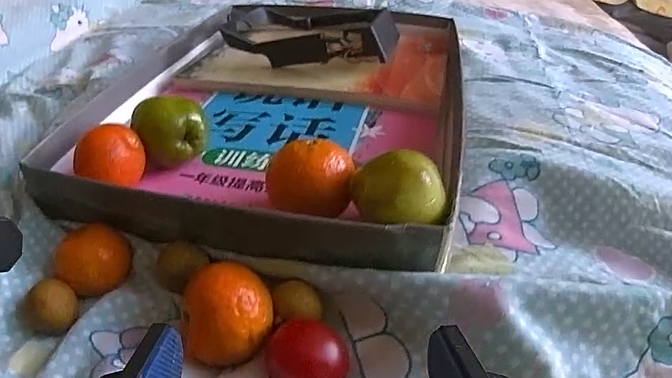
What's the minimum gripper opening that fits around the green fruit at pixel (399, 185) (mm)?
37
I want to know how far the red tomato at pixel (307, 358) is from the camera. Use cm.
15.2
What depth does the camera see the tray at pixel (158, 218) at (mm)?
192
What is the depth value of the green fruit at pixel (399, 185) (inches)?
6.5
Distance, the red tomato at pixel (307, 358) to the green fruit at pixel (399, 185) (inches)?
2.8
